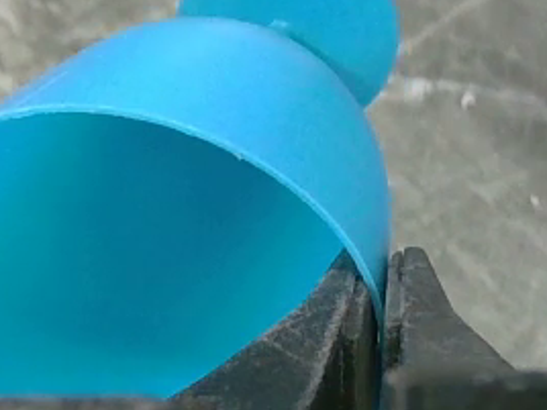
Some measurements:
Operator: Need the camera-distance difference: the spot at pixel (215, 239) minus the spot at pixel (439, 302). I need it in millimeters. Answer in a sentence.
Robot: In this image, the spot at pixel (215, 239) is behind the spot at pixel (439, 302) by roughly 87 millimeters.
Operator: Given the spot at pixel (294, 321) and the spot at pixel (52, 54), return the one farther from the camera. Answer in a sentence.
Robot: Out of the spot at pixel (294, 321) and the spot at pixel (52, 54), the one further from the camera is the spot at pixel (52, 54).
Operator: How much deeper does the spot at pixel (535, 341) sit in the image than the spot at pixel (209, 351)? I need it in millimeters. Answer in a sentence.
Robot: How much farther the spot at pixel (535, 341) is than the spot at pixel (209, 351) from the camera: 294 millimeters.
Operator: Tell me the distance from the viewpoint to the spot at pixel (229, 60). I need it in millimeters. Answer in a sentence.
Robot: The camera is separated from the spot at pixel (229, 60) by 145 millimeters.
